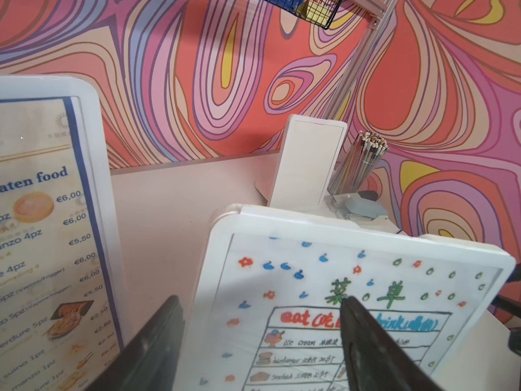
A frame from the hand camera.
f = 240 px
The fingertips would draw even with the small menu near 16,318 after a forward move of 0.038 m.
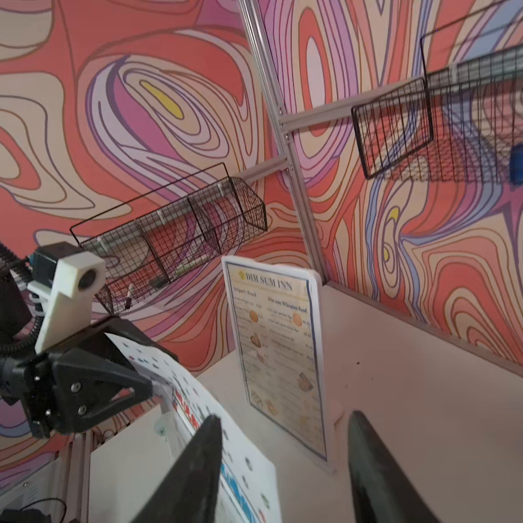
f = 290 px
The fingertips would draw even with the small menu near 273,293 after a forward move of 0.326 m.
